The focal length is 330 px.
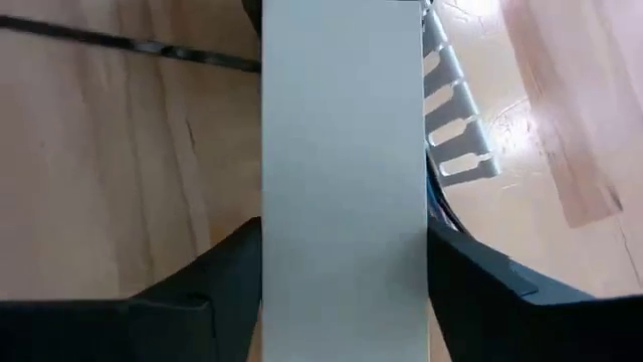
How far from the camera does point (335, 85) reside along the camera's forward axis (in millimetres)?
87

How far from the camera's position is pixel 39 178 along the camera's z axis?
0.363 feet

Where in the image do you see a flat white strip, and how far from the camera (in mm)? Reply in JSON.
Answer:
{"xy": [342, 172], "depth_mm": 86}

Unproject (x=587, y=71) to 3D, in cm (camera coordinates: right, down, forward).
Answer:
(15.7, -6.4, 18.9)

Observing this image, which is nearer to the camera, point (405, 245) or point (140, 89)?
point (405, 245)

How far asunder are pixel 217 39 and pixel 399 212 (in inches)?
4.11

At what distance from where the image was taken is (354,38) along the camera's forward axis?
0.287ft

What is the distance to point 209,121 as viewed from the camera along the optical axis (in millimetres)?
129

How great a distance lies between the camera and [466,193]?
0.513 feet

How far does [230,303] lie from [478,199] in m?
0.13

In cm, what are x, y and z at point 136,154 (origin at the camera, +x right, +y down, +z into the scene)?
(-6.8, -1.0, 12.0)

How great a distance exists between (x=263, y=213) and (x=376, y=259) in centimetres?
3.2

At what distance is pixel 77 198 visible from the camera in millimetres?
114

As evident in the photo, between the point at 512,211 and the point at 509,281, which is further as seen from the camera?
the point at 512,211

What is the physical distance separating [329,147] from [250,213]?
2.34 inches

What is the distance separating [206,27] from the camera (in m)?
0.13

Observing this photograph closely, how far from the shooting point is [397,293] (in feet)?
0.28

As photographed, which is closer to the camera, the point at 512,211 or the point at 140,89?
the point at 140,89
